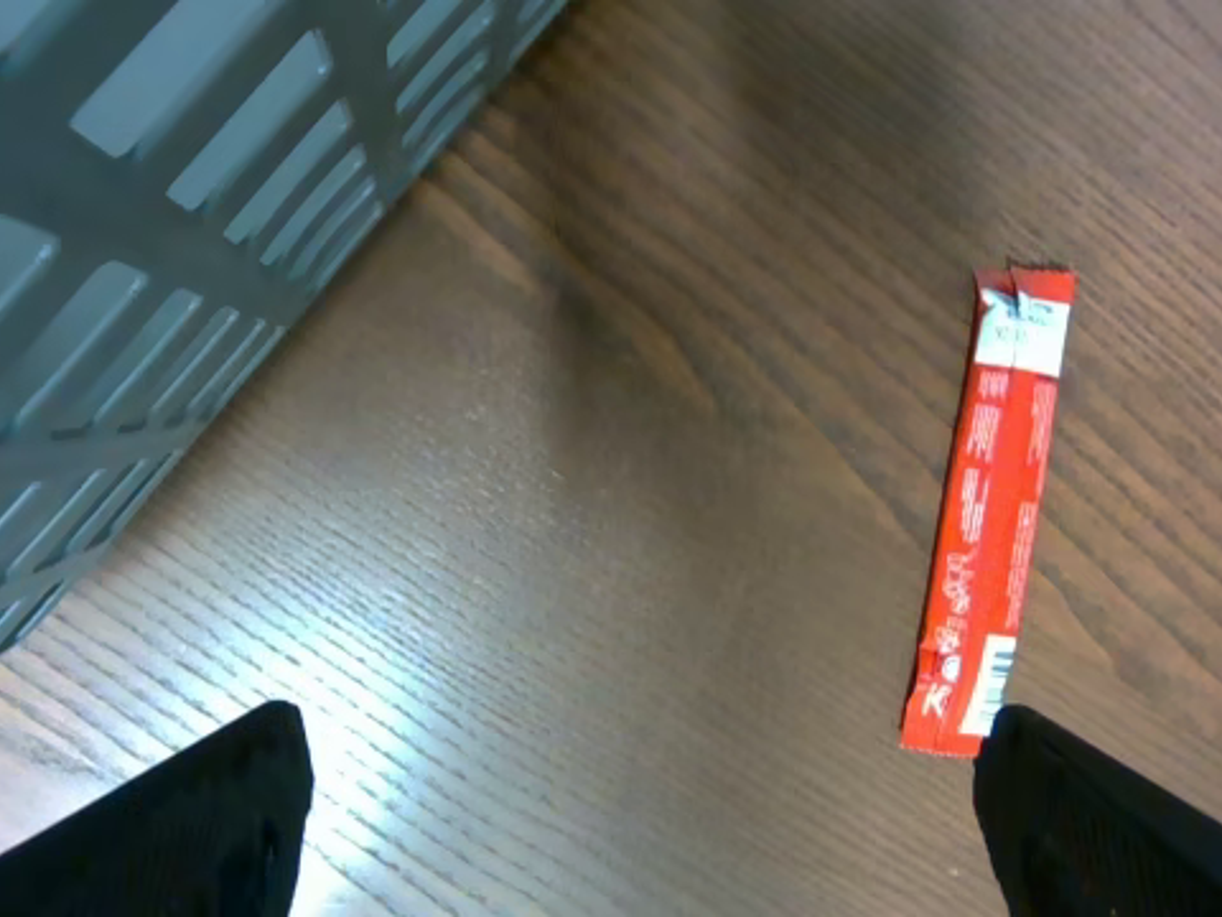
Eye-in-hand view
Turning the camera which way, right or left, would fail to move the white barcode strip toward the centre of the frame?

left

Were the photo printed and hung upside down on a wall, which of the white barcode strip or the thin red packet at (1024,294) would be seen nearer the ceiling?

the white barcode strip

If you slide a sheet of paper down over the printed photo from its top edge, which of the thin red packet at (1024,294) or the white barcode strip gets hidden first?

the thin red packet

